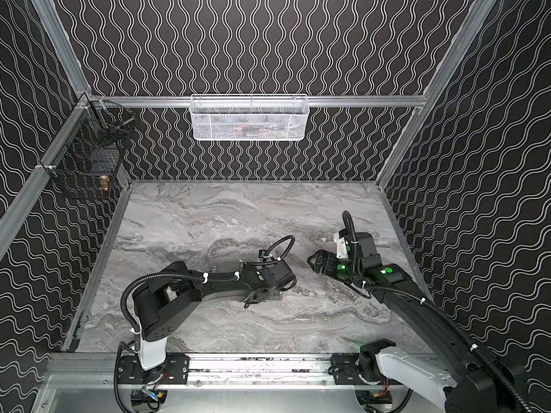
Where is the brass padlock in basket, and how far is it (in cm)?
(104, 179), 82.8 cm
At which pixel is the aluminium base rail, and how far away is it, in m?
(65, 371), 0.770 m
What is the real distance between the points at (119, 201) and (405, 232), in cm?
123.2
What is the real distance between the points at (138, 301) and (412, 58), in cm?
105.0
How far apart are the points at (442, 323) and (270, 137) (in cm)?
68.6
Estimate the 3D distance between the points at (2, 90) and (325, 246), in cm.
103.8
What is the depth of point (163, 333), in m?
0.483
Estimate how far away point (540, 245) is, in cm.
57.7
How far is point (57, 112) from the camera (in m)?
0.805
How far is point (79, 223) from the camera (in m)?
0.911
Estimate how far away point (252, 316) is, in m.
0.856
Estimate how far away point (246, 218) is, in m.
1.095
